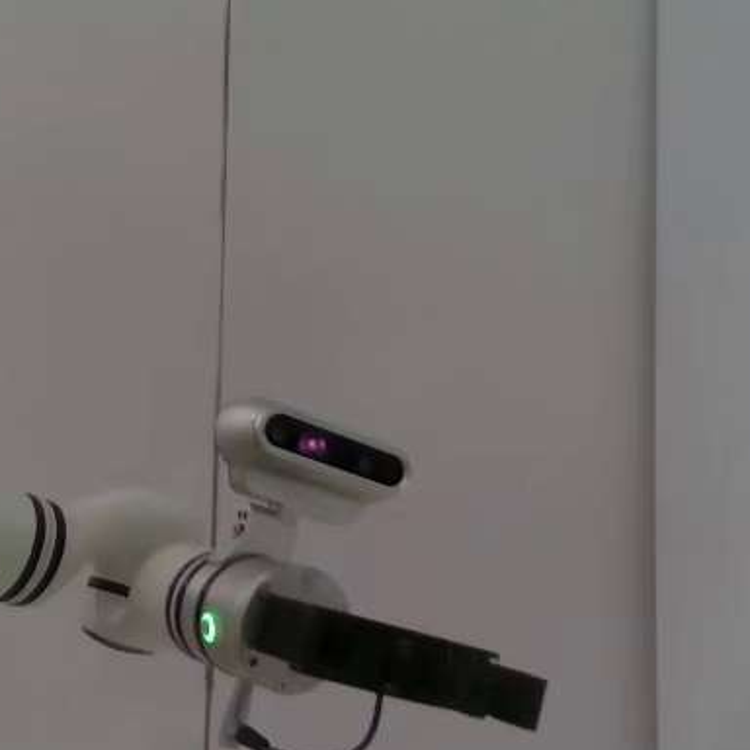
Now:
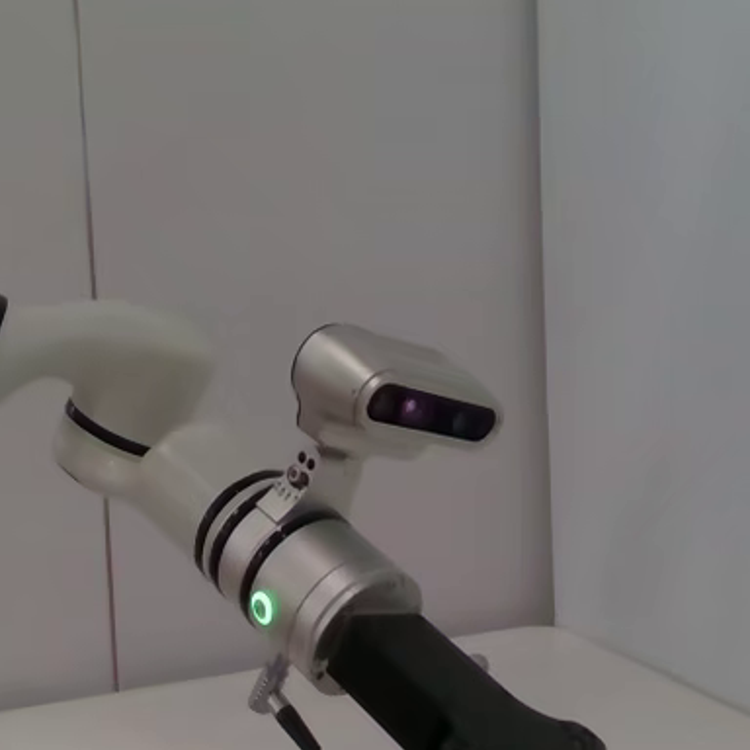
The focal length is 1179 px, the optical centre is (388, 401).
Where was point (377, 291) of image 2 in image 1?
[491, 514]
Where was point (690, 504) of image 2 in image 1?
out of view
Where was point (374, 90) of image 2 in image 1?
[497, 321]
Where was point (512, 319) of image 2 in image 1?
[626, 549]
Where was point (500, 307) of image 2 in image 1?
[614, 536]
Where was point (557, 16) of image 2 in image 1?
[680, 259]
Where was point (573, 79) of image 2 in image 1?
[694, 319]
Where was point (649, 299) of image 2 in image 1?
out of view
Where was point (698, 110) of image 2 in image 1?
out of view
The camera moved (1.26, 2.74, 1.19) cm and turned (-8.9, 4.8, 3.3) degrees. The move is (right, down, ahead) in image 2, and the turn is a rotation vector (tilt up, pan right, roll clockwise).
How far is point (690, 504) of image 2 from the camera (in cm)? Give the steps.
In image 1: out of view, so can't triangulate
Depth by eye ≈ 84.6 cm
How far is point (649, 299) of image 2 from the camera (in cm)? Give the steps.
In image 1: out of view, so can't triangulate
Depth by eye ≈ 86.5 cm
